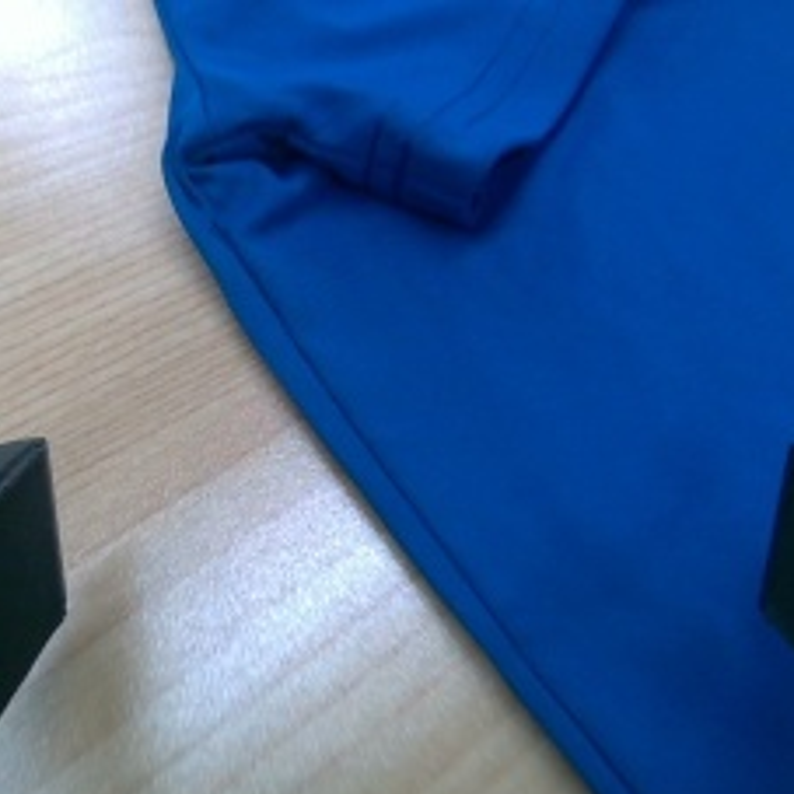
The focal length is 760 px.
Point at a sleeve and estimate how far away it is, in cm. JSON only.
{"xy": [410, 92], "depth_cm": 14.5}
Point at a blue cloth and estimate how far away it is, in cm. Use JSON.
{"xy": [631, 243], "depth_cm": 13.6}
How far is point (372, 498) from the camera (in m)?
0.113
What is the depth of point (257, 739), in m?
0.097
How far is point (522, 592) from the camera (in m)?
0.106
